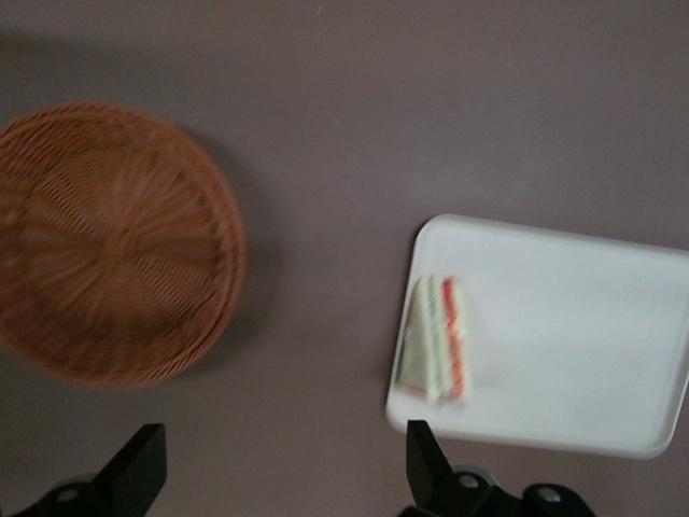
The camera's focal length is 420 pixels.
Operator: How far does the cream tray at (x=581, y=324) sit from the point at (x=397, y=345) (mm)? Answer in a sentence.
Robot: I'd say 232 mm.
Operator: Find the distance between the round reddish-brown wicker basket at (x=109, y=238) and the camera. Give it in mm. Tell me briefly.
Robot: 466 mm or so.
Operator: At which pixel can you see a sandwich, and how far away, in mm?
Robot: (x=436, y=339), 478 mm
